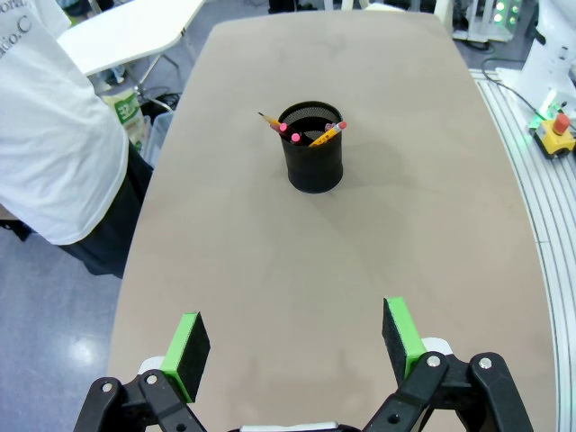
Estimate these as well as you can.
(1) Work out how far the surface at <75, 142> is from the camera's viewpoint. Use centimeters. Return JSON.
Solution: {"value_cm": 49.0}
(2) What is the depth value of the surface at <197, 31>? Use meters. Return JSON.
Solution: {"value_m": 2.626}
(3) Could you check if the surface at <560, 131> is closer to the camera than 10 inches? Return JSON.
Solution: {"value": false}
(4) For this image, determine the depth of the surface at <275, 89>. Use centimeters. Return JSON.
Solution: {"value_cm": 58.6}
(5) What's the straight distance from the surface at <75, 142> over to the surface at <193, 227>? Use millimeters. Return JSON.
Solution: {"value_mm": 293}
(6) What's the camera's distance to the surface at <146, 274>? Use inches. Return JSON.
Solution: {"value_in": 17.3}
